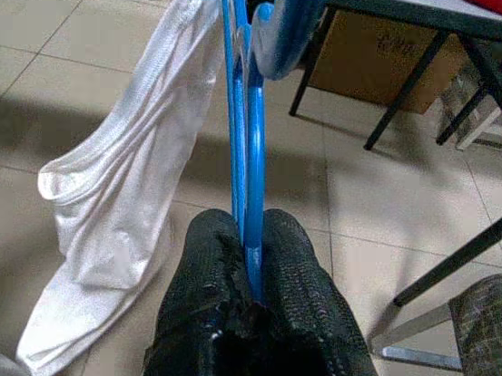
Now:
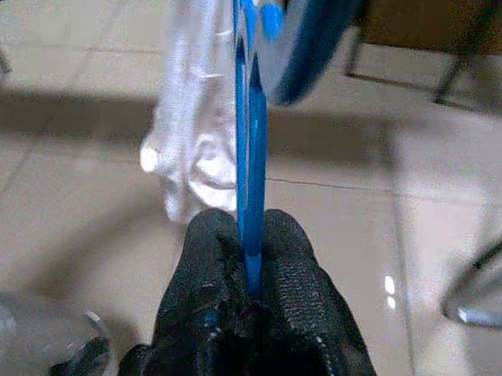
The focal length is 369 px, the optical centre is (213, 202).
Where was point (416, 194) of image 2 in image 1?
[348, 233]
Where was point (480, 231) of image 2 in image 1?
[401, 272]
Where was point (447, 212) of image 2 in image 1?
[374, 252]
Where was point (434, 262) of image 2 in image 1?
[362, 299]
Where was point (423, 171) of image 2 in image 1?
[355, 212]
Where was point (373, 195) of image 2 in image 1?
[310, 232]
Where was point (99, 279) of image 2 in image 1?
[24, 307]
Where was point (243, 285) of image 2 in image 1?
on the gripper
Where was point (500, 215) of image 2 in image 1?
[417, 258]
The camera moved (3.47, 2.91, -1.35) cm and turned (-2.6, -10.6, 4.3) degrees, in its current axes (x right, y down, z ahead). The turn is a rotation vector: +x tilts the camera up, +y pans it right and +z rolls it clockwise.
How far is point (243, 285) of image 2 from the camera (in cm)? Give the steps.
Match in image 1: it moves with the camera, so can't triangulate
Depth ~ 6.7 cm
